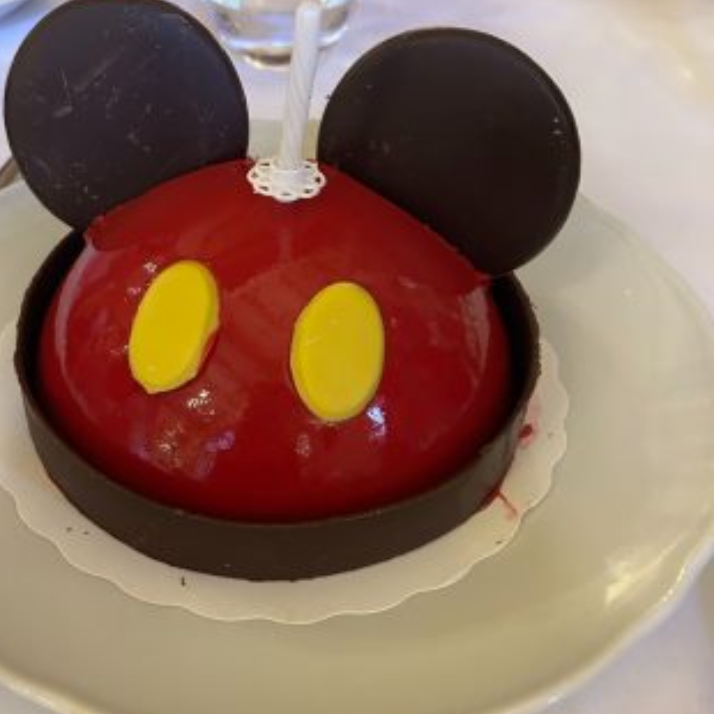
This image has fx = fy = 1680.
Tell me how far it is between the chocolate dessert near (272, 298) and the point at (627, 169). Tell me briefly.

Close to 21.0 cm.

Tell me the distance between the camera and the point at (627, 169). Tell me briefly.

52.5 cm, roughly.

I want to know how far the chocolate band at cake base near (270, 537) is from the white paper doily near (268, 593). Tell me briefly.

Around 1.5 cm, point to point.

Tell me the distance between the camera and the chocolate dessert near (272, 298). Tell me briefly.

Maybe 35.2 cm.

The white candle near (300, 81) is how far from the camera? Tell me briefly.

Approximately 36.0 cm.

What distance is the white paper doily near (268, 593) from the camera at? Tell me briefly.

35.5 cm.

Estimate the distance between the camera and the chocolate band at cake base near (270, 537). Answer in a sentence.

It's 34.7 cm away.

How far is the point at (542, 199) from the white candle near (300, 81)? Answer in a sentence.

It's about 5.9 cm.

